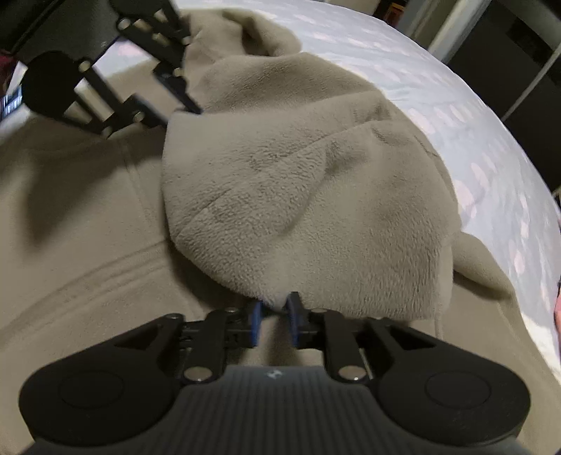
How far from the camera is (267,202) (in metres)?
0.130

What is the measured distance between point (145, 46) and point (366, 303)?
0.683 feet

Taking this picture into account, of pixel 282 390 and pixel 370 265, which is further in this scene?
pixel 370 265

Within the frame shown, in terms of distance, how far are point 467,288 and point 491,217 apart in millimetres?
240

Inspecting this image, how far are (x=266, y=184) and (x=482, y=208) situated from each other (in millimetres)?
449

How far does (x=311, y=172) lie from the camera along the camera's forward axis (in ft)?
0.451

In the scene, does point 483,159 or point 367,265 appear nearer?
point 367,265

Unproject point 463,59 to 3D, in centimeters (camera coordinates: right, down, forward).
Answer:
(155.3, -147.9, 137.9)

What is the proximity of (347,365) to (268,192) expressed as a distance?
3.61 inches

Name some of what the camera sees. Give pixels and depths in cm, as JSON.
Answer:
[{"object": "white patterned bedsheet", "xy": [473, 139], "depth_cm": 50.9}]

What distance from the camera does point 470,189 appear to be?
14.99 inches

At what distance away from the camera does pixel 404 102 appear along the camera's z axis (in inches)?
17.85

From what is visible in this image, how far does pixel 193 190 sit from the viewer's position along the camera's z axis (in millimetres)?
131

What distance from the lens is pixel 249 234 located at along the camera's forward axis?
0.130 meters

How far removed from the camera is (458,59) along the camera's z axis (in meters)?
1.413

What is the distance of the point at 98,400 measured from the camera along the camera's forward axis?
0.133ft

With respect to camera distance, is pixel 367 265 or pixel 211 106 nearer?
pixel 367 265

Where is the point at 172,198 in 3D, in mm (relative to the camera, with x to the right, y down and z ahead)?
(-57, -21, 135)
